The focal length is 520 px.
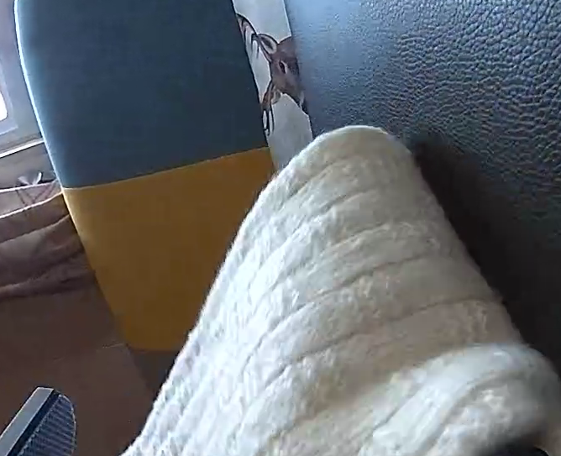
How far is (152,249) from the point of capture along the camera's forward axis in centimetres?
95.8

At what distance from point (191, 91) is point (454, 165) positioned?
74.3cm

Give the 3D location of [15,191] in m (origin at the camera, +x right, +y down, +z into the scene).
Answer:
(-0.575, -0.084, 1.022)

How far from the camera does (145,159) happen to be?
2.911 feet

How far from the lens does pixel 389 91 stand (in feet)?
0.617

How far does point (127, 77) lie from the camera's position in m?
0.832

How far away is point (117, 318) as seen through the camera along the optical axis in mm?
1084

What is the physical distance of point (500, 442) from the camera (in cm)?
8.5

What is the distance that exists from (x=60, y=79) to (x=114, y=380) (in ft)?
2.792

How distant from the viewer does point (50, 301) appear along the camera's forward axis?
1223 mm

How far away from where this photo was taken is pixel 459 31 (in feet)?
0.413

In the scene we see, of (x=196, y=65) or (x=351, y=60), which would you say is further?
(x=196, y=65)

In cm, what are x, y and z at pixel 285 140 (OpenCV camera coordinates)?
(0.7, -12.1, 71.3)

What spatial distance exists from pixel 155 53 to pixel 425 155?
73.9cm

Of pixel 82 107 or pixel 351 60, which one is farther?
pixel 82 107

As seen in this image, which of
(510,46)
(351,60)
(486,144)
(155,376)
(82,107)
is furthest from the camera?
(155,376)

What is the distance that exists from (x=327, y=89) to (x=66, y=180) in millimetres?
784

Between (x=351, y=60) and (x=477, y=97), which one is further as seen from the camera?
(x=351, y=60)

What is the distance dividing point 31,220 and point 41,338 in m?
0.402

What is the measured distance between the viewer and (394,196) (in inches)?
5.55

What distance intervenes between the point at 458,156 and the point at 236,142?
739mm

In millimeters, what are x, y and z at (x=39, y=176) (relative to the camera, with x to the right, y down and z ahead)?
(-549, -120, 1089)

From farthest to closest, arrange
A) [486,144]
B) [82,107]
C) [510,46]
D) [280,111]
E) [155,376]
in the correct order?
[155,376] → [82,107] → [280,111] → [486,144] → [510,46]
